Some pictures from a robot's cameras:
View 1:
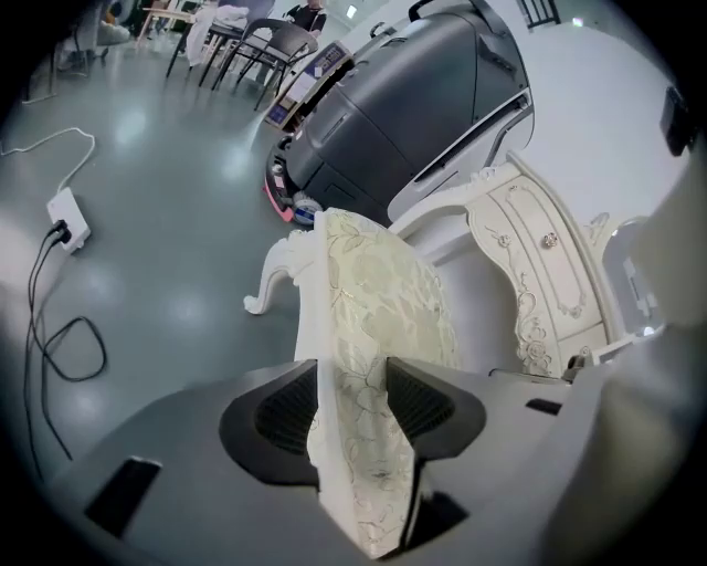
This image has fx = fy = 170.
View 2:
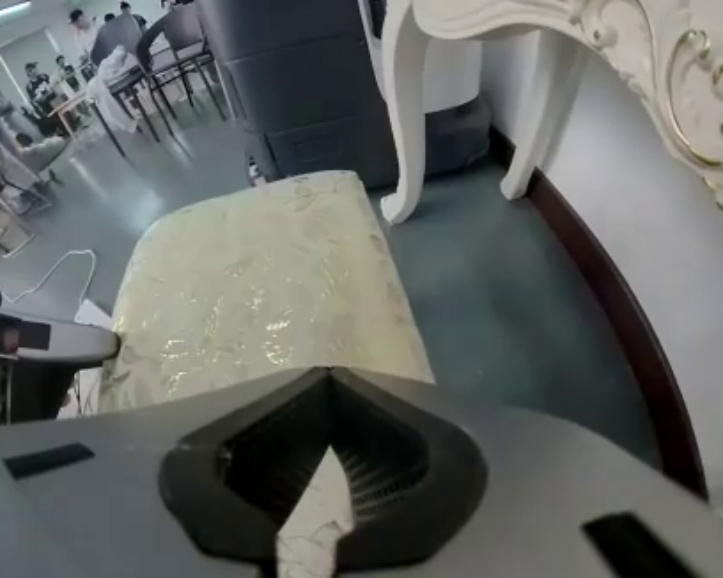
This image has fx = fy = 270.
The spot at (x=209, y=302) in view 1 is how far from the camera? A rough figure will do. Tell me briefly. 36 centimeters.
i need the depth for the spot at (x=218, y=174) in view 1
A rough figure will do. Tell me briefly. 50 centimeters.
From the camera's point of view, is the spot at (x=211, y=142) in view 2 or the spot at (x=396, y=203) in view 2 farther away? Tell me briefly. Probably the spot at (x=211, y=142) in view 2.
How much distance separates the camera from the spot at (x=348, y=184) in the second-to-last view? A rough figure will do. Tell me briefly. About 54 centimeters.
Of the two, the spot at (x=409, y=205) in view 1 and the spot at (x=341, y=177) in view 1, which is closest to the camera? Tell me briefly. The spot at (x=341, y=177) in view 1 is closer to the camera.
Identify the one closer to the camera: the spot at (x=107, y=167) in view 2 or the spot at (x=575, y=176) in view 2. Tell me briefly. The spot at (x=575, y=176) in view 2 is the nearer one.
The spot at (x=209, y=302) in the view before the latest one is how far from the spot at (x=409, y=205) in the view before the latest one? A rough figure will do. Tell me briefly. Best guess: 77 centimeters.
